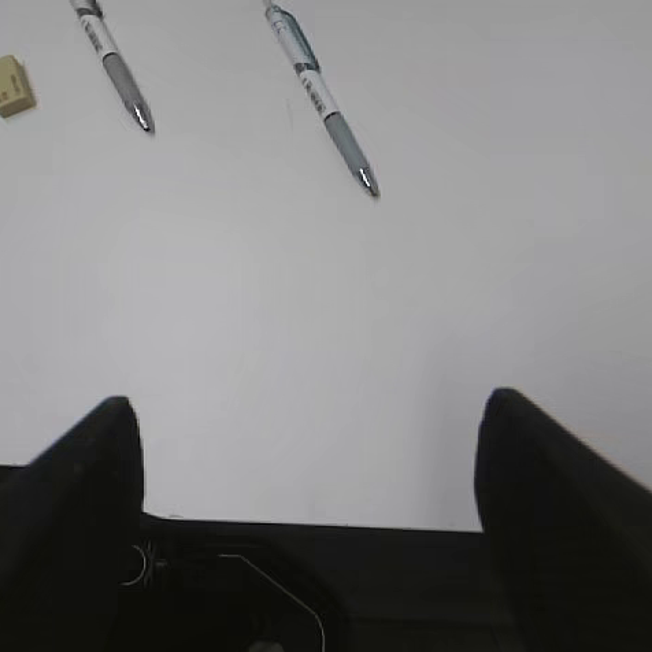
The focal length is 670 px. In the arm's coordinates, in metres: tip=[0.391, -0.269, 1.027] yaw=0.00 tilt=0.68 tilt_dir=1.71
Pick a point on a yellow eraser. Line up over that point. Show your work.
Yellow eraser: at (6, 78)
Going straight down, the gripper lands at: (355, 462)
Gap right in the picture ≈ -0.202 m
Gap up in the picture ≈ 0.228 m
Picture right, in the arm's axes = (cos(yaw), sin(yaw)) = (cos(0.00), sin(0.00)) = (1.000, 0.000)
Picture up, in the arm's axes = (-sin(yaw), cos(yaw)) = (0.000, 1.000)
Move = gap right × picture right + gap up × picture up = -0.202 × (1.000, 0.000) + 0.228 × (0.000, 1.000) = (-0.202, 0.228) m
Target = tip + move = (0.391, -0.269) + (-0.202, 0.228) = (0.189, -0.041) m
Distance to move = √((-0.202)² + 0.228²) = 0.305 m
Lined up before moving (within 0.02 m)? 0.305 ≥ 0.02, so no
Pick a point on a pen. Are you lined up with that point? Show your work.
Pen: at (282, 21)
Going straight down, the gripper lands at: (355, 462)
Gap right in the picture ≈ -0.036 m
Gap up in the picture ≈ 0.261 m
Picture right, in the arm's axes = (cos(yaw), sin(yaw)) = (cos(0.00), sin(0.00)) = (1.000, 0.000)
Picture up, in the arm's axes = (-sin(yaw), cos(yaw)) = (0.000, 1.000)
Move = gap right × picture right + gap up × picture up = -0.036 × (1.000, 0.000) + 0.261 × (0.000, 1.000) = (-0.036, 0.261) m
Target = tip + move = (0.391, -0.269) + (-0.036, 0.261) = (0.355, -0.008) m
Distance to move = √((-0.036)² + 0.261²) = 0.263 m
Lined up (within 0.02 m)? 0.263 ≥ 0.02, so no
